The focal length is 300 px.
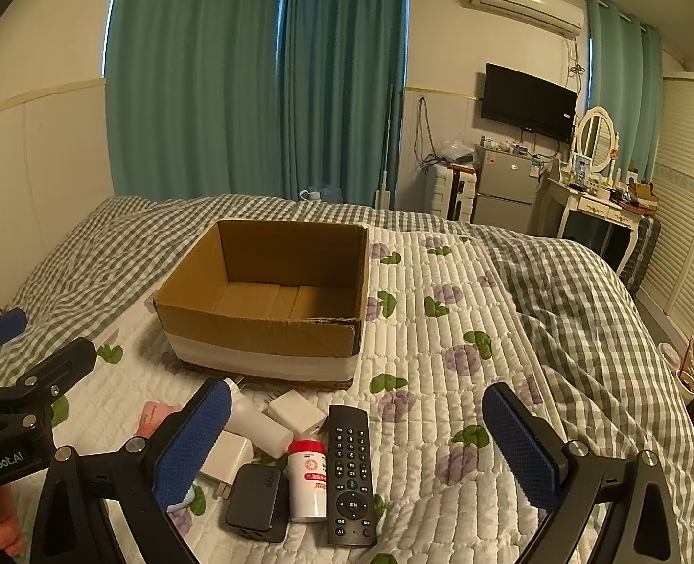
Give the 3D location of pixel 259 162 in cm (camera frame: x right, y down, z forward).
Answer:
(-59.2, -80.4, 185.9)

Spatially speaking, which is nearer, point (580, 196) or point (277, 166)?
point (580, 196)

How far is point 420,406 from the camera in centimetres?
29.2

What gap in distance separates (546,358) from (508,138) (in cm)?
205.1

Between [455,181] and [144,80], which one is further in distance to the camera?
[455,181]

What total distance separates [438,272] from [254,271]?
11.31 inches

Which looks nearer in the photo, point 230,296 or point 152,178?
point 230,296

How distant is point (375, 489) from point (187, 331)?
0.235 metres

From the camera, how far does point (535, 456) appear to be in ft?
0.197

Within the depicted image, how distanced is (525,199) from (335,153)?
1402mm

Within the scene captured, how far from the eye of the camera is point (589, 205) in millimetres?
1412

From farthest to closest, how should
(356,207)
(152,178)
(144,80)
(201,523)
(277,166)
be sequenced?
(277,166) > (152,178) > (144,80) > (356,207) > (201,523)

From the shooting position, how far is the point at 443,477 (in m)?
0.206

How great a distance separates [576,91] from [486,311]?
230.5cm

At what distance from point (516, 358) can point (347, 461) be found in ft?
0.675

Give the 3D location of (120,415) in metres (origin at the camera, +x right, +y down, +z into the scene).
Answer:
(-0.244, 0.137, 0.230)

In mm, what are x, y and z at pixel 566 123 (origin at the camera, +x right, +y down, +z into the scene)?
(1545, -1157, 1503)

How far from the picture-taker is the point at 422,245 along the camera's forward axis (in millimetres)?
547

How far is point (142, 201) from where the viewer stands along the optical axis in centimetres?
77.0

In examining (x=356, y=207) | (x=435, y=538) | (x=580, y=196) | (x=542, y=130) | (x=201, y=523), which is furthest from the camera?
(x=542, y=130)

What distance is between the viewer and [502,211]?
5.541 ft

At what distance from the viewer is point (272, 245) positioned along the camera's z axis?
1.368 feet

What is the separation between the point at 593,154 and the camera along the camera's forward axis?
150.4cm
